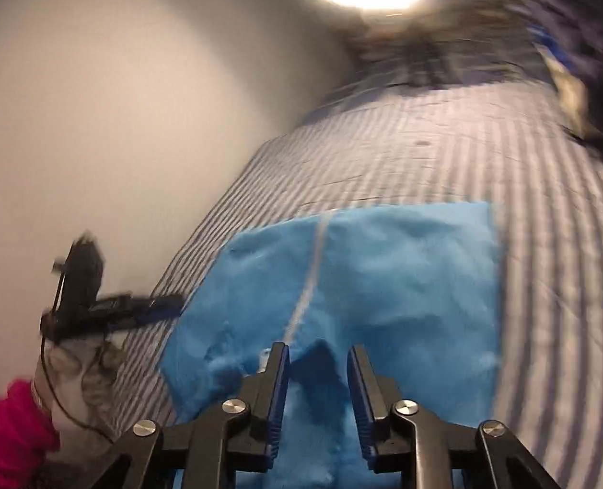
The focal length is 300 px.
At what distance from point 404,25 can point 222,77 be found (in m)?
0.774

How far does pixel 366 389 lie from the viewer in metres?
0.083

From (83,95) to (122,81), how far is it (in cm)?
9.8

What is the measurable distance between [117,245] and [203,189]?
239mm

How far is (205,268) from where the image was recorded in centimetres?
49.4

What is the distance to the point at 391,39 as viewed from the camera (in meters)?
0.961

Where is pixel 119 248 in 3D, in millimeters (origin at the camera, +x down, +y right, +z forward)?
(0, -362, 509)

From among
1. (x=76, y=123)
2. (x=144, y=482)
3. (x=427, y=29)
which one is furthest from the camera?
(x=427, y=29)

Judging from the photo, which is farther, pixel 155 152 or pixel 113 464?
pixel 155 152

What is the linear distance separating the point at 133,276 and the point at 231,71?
59.0cm

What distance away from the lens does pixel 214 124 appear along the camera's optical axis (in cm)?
67.3

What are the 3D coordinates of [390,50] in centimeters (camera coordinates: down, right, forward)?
(-82.2, 36.0, 99.9)

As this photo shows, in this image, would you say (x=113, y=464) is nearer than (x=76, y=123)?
Yes

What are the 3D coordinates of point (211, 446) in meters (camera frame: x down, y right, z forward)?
(0.049, -0.023, 0.058)

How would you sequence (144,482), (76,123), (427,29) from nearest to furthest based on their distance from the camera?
1. (144,482)
2. (76,123)
3. (427,29)

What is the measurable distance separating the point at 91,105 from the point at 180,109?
8.62 inches

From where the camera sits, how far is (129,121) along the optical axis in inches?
20.31

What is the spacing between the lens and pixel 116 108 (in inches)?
19.27

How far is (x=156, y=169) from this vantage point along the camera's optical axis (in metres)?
0.569

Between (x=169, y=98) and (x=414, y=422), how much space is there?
733 millimetres

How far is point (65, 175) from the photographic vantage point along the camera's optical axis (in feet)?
1.381

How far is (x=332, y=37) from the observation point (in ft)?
3.415

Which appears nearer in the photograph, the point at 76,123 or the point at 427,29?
the point at 76,123
